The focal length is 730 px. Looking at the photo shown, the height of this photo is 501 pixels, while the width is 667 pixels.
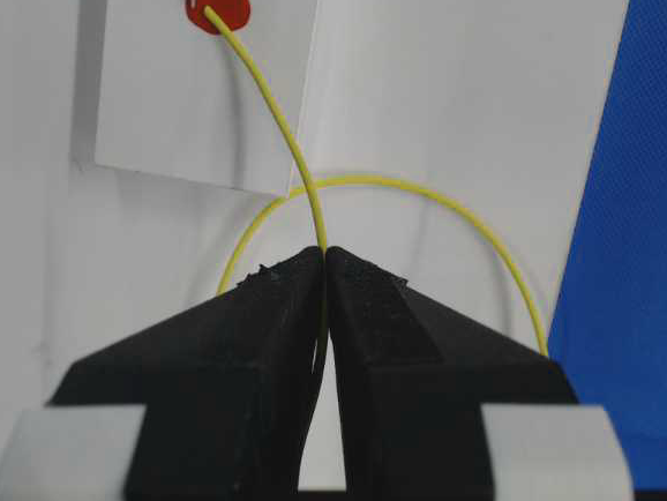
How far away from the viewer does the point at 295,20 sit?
189mm

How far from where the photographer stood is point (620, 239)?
0.769 ft

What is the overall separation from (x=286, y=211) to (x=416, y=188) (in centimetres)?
3.9

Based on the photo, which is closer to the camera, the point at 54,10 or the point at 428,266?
the point at 54,10

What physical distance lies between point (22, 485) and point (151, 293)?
16.4cm

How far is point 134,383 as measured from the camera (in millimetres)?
73

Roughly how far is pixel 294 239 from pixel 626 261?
0.106 metres

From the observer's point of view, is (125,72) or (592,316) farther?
(592,316)

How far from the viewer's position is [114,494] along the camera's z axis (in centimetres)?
6.2

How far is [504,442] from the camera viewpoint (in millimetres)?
68

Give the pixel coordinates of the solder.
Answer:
(275, 111)

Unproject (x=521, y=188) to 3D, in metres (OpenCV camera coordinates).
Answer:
(0.056, -0.018, 0.220)

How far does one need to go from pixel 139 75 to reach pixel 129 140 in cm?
1.7

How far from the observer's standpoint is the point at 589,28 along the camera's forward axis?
209 mm

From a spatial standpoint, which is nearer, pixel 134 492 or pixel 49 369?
pixel 134 492

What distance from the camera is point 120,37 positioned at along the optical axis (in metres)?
0.189

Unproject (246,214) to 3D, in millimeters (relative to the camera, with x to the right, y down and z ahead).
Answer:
(-26, -11, 218)

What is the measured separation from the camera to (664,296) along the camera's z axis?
0.787 feet
